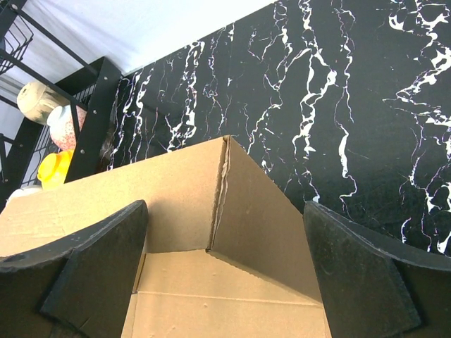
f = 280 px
Prompt: Given the gripper's current pointing direction, how far ahead of the fingertips is the box at (227, 271)? (in m)
Response: 0.033 m

